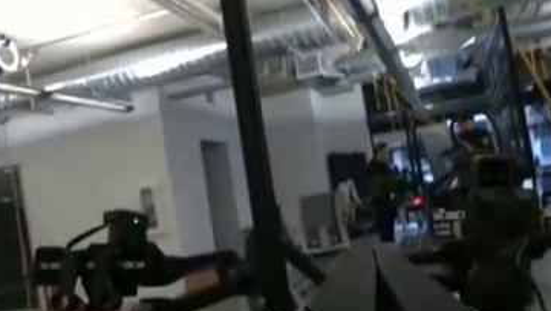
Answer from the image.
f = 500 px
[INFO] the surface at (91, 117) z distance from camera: 5.9 metres.
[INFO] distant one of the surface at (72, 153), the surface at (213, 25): The surface at (72, 153).
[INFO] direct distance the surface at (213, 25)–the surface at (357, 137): 2.0 metres.
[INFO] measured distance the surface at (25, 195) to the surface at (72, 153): 0.7 metres.
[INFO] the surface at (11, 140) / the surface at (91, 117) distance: 0.9 metres.
